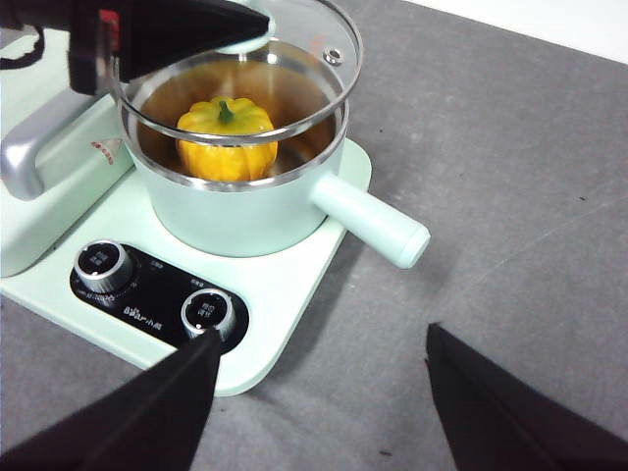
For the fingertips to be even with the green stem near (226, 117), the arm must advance 0.252 meters.
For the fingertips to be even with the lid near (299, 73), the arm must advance 0.256 meters.
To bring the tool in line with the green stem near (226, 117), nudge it left.
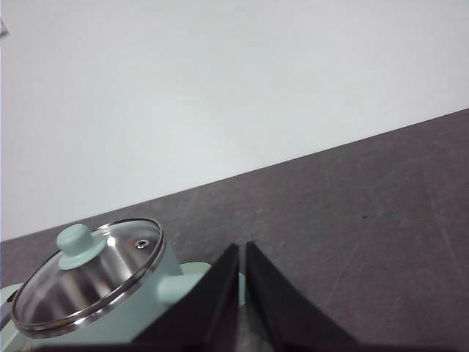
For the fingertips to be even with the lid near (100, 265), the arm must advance 0.158 meters.
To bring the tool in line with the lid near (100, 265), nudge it left.
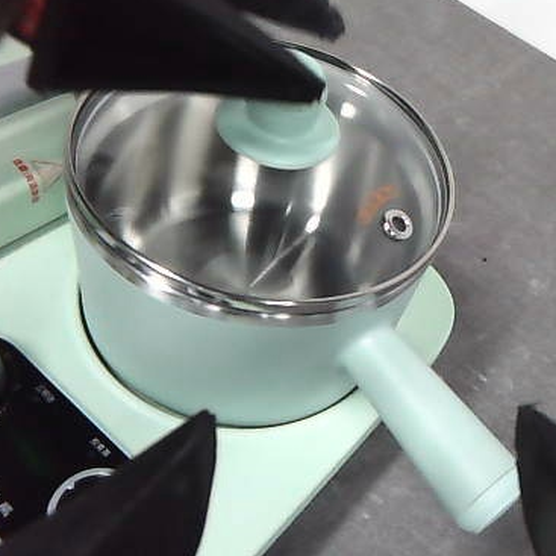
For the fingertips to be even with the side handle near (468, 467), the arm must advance 0.095 meters.
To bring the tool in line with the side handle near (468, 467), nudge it right.
